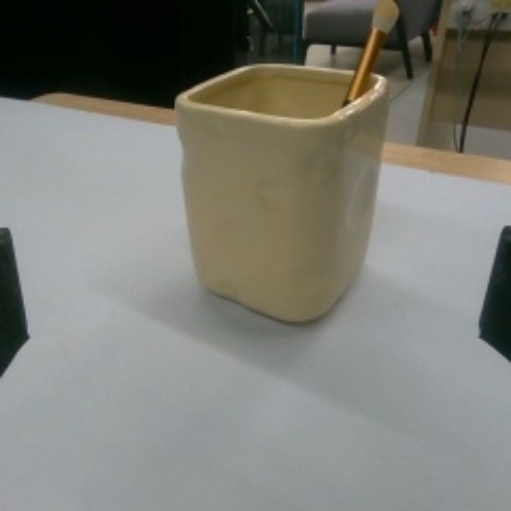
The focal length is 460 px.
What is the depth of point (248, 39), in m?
1.557
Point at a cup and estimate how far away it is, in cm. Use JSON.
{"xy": [279, 186], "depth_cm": 19.6}
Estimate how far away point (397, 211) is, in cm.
33.4
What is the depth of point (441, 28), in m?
1.334
